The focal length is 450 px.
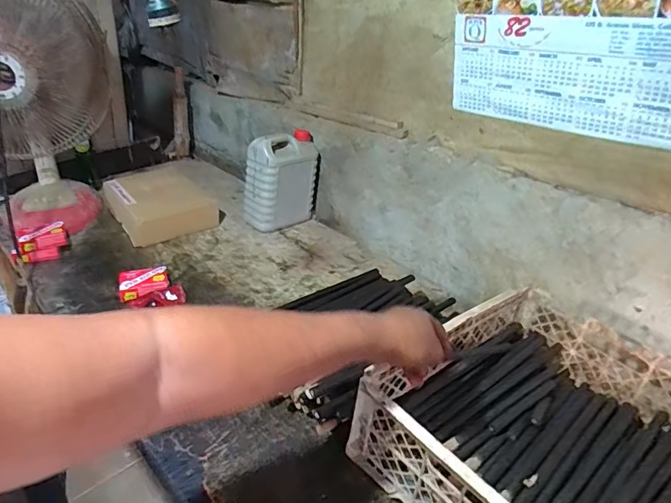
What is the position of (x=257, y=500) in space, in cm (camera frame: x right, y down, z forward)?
(-9.7, 30.2, 56.5)

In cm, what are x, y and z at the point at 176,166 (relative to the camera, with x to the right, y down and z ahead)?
(-55.1, -29.2, 149.5)

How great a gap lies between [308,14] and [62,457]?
3.697 ft

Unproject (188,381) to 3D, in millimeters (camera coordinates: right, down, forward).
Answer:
(-115, 100, 347)

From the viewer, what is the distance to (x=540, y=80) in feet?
2.588

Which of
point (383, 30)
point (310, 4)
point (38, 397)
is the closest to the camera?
point (38, 397)

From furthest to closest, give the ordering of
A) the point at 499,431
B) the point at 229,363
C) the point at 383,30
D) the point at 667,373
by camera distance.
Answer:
the point at 383,30 > the point at 667,373 > the point at 499,431 > the point at 229,363

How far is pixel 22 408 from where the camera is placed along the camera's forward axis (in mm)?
246

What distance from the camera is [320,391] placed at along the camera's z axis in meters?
0.635

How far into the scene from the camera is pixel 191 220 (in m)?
1.091

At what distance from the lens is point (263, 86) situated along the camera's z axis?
4.282ft

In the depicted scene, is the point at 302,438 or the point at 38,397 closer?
the point at 38,397

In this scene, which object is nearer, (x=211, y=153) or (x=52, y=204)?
(x=52, y=204)

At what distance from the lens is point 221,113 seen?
1446 millimetres

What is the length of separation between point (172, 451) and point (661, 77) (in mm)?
843

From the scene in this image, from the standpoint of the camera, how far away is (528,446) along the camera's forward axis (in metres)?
0.633

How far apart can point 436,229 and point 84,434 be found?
842 mm

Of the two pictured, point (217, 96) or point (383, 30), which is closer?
point (383, 30)

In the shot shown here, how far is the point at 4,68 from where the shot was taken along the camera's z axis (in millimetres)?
816

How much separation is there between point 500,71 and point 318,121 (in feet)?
1.726

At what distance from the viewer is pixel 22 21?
0.862m

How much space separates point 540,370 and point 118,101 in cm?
125.5

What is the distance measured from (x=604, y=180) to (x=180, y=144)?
124.4 centimetres
